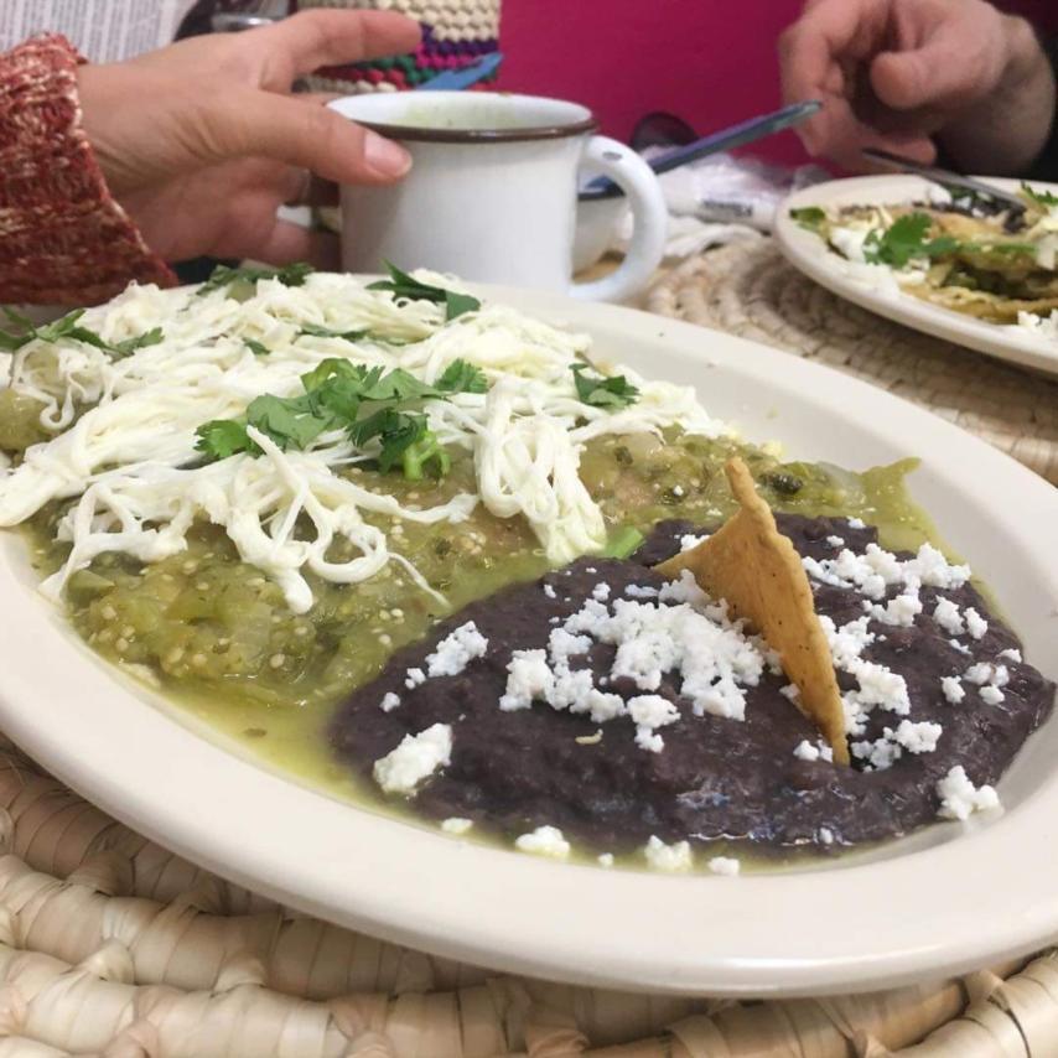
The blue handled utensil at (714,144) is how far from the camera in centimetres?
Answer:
59 cm
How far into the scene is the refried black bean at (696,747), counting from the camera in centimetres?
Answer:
32 cm
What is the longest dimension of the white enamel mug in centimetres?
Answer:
10 cm
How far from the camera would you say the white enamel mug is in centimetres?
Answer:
51 cm
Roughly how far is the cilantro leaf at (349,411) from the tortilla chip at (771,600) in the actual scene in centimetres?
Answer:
12 cm
